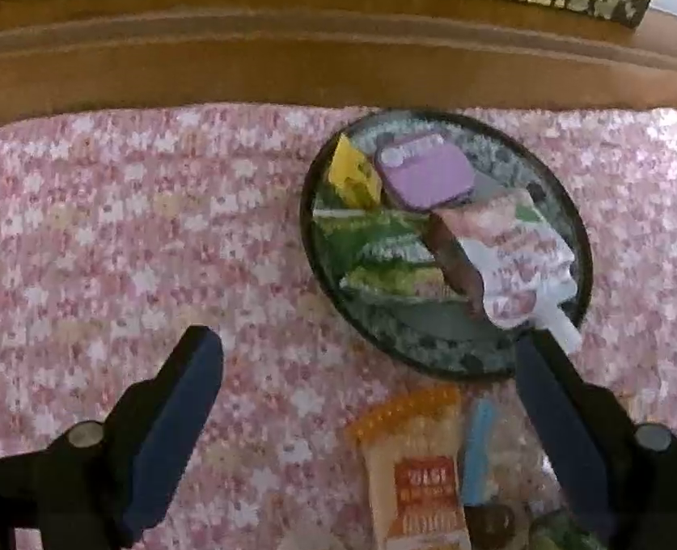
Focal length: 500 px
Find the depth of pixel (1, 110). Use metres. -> Estimated at 0.227 metres.
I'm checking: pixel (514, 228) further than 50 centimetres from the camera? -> no
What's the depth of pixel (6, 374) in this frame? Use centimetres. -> It's 19.4 centimetres away.
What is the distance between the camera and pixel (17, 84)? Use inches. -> It's 8.6 inches away.
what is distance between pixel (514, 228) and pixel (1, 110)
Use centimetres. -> About 30.2 centimetres, straight-line.
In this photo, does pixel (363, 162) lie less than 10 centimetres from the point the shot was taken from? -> no
